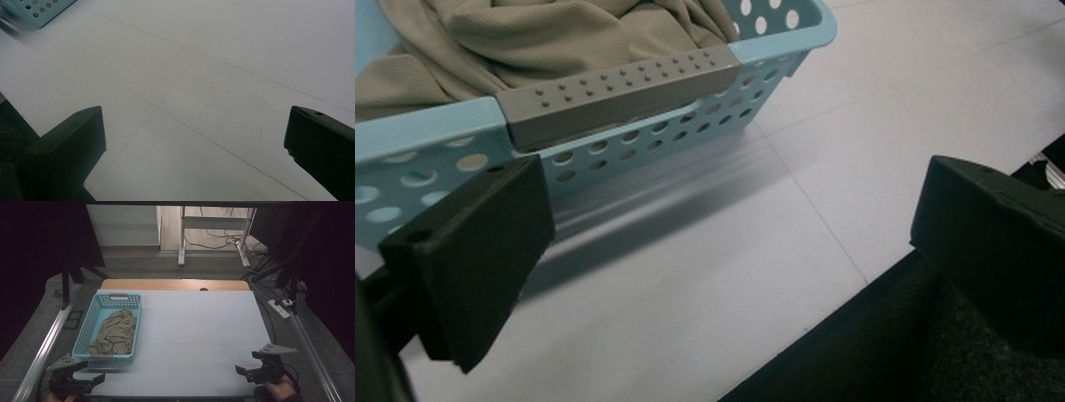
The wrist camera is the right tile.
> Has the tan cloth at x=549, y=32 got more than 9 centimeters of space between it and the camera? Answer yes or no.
Yes.
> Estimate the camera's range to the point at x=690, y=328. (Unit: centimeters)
The point at x=690, y=328 sits about 16.6 centimeters away.
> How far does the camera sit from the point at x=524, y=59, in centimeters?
It's about 15.1 centimeters away.
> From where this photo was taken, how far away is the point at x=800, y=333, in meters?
It's about 0.180 meters away.
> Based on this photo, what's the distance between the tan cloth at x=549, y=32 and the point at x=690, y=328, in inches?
Just about 5.6 inches.
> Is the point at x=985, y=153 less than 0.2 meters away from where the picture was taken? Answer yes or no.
No.
